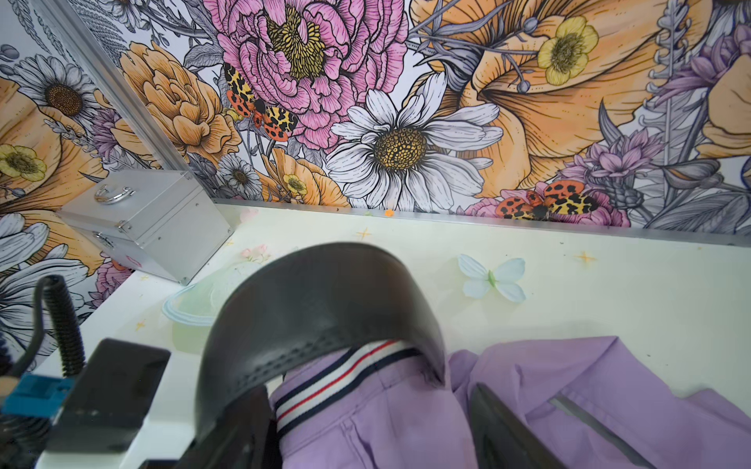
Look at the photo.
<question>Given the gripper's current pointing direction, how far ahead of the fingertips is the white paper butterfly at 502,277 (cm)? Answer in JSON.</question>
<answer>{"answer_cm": 29.7}</answer>
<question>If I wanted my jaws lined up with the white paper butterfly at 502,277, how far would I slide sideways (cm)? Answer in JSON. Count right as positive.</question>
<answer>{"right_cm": 21.2}</answer>
